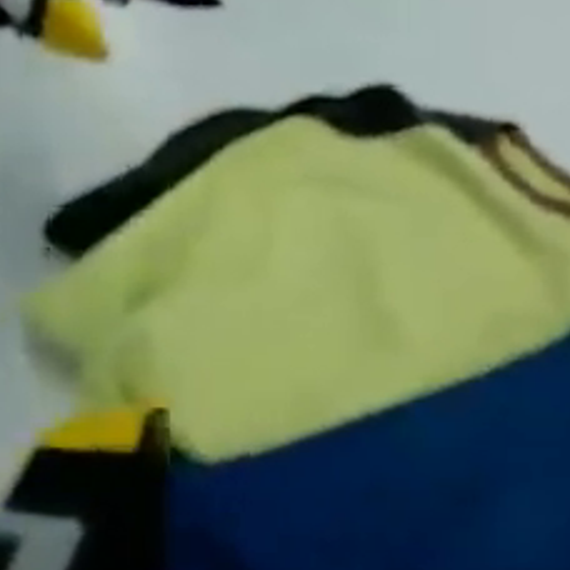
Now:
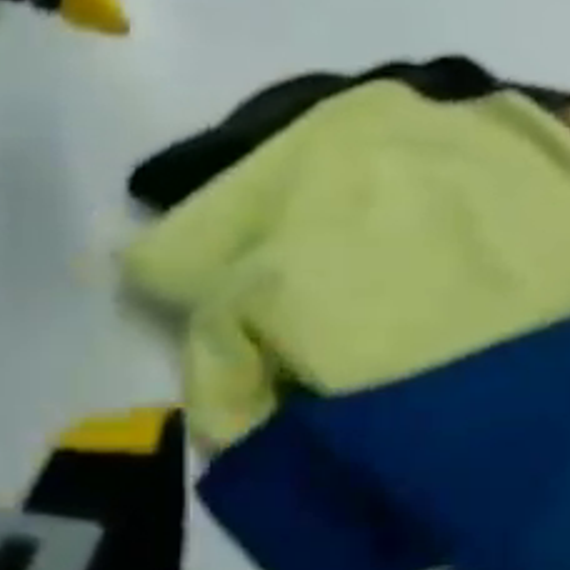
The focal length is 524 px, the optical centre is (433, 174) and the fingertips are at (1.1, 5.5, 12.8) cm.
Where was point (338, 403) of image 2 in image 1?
[217, 471]
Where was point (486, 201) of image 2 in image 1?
[393, 247]
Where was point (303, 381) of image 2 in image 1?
[179, 446]
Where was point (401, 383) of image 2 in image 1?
[281, 450]
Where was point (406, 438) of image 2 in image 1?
[283, 509]
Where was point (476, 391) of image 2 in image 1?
[356, 461]
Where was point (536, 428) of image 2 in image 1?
[417, 502]
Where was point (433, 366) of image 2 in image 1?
[318, 432]
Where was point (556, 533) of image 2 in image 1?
out of view
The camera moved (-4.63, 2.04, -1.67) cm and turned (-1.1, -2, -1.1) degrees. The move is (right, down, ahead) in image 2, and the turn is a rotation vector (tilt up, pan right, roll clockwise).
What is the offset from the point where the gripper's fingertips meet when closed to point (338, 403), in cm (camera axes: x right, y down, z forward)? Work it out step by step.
Match in image 1: (217, 471)
Lens distortion: too large to triangulate
Depth by eye ≈ 18.6 cm
Right of the camera ≈ -3.7 cm
Down from the camera ≈ 8.9 cm
From the fingertips = (right, down, depth) − fingertips = (-3.7, 8.9, 18.6) − (1.1, 5.5, 12.8) = (-4.8, 3.4, 5.8) cm
Would closing now pinch that exact spot? no
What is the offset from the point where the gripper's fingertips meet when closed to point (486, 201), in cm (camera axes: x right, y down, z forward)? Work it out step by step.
Match in image 1: (393, 247)
Lens distortion: small
With the camera's turn undone = (393, 247) rotated by (1.1, 2, 1.1) degrees = (410, 236)
Parallax in x = 410 − 486 = -76 px
Pixels from centre = 410 − 433 = -23 px
Depth = (focal length × move right − pixels from centre × move ahead) / parallax = (524 × (-4.63) − (-23) × (-1.67)) / (-76) = (-2426.12 − 38.41) / (-76) = -2464.53 / (-76) = 32.4 cm
Right of the camera = (x − centre x) × depth / focal length = (486 − 433) × 32.4 / 524 = 3.3 cm
Down from the camera = (y − centre y) × depth / focal length = (201 − 174) × 32.4 / 524 = 1.7 cm
From the fingertips = (right, down, depth) − fingertips = (3.3, 1.7, 32.4) − (1.1, 5.5, 12.8) = (2.2, -3.8, 19.6) cm
Would closing now pinch that exact spot? no
